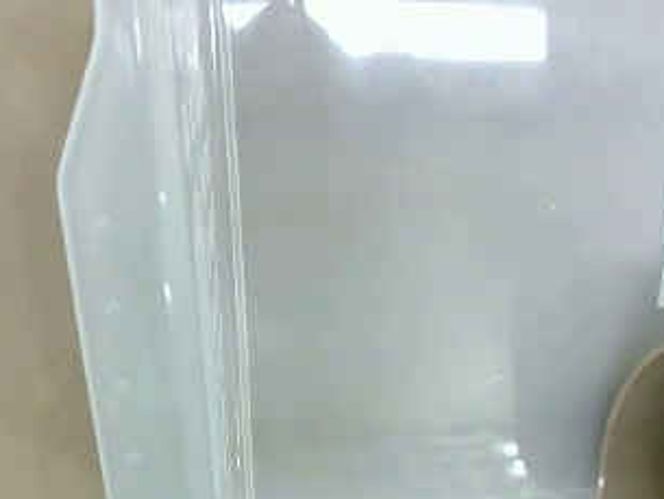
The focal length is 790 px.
depth at point 517,367 (cm) = 19
distance point 582,295 to point 608,212 (cm) = 2
dist point 292,166 to point 517,367 (cm) = 7
measured depth of point 582,295 (cm) = 18
point 94,327 z distance from camera (cm) = 8
deeper of point 406,495 and point 292,166 = point 406,495
Euclidean point 94,327–point 608,168 (cm) = 13
camera depth of point 608,212 (cm) = 18
